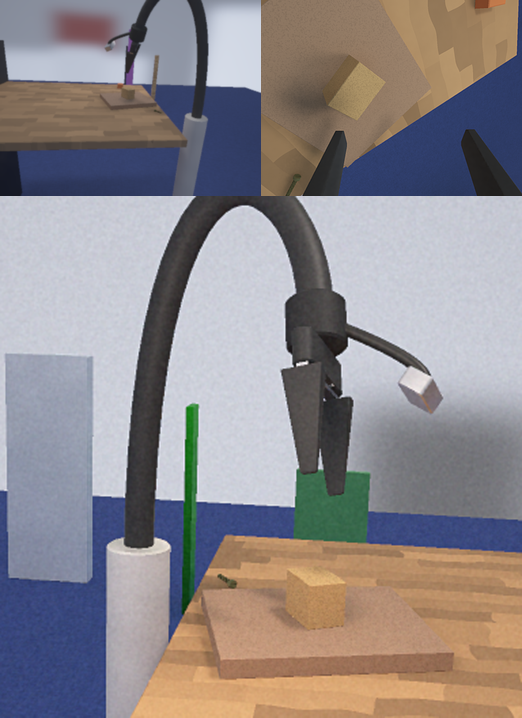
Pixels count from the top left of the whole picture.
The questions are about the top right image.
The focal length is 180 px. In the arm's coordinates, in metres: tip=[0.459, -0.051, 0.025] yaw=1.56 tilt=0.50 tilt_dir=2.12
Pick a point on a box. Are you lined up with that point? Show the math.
Box: at (352, 88)
Spot straight below the gripper: (361, 89)
Error right in the picture ≈ -0.011 m
Error up in the picture ≈ 0.003 m
Picture right, in the arm's axes = (cos(yaw), sin(yaw)) = (cos(1.56), sin(1.56)) = (0.011, 1.000)
Picture up, in the arm's axes = (-sin(yaw), cos(yaw)) = (-1.000, 0.011)
Move = error right × picture right + error up × picture up = -0.011 × (0.011, 1.000) + 0.003 × (-1.000, 0.011) = (-0.003, -0.011) m
Target = tip + move = (0.459, -0.051) + (-0.003, -0.011) = (0.456, -0.062) m
Length of the move = √((-0.003)² + (-0.011)²) = 0.011 m
Lined up (within 0.02 m)? 0.011 < 0.02, so yes
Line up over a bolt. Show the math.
Bolt: at (295, 179)
Spot straight below the gripper: (361, 89)
Error right in the picture ≈ -0.101 m
Error up in the picture ≈ -0.156 m
Picture right, in the arm's axes = (cos(yaw), sin(yaw)) = (cos(1.56), sin(1.56)) = (0.011, 1.000)
Picture up, in the arm's axes = (-sin(yaw), cos(yaw)) = (-1.000, 0.011)
Move = error right × picture right + error up × picture up = -0.101 × (0.011, 1.000) + (-0.156) × (-1.000, 0.011) = (0.155, -0.103) m
Target = tip + move = (0.459, -0.051) + (0.155, -0.103) = (0.614, -0.154) m
Length of the move = √(0.155² + (-0.103)²) = 0.186 m
Already lined up (within 0.02 m)? 0.186 ≥ 0.02, so no
